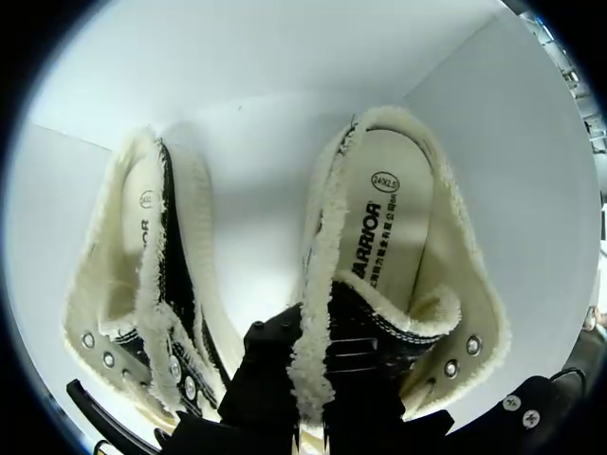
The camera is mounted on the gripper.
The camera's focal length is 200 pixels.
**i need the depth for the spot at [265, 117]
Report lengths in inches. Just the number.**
5.0

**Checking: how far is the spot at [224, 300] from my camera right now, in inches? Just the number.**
5.2

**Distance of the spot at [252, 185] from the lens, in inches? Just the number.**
5.1

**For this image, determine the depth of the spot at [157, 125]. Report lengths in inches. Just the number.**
4.4

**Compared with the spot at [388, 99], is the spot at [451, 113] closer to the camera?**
Yep.

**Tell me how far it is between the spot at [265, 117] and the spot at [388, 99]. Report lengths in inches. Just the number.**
4.2

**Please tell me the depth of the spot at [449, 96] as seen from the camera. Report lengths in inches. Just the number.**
3.4

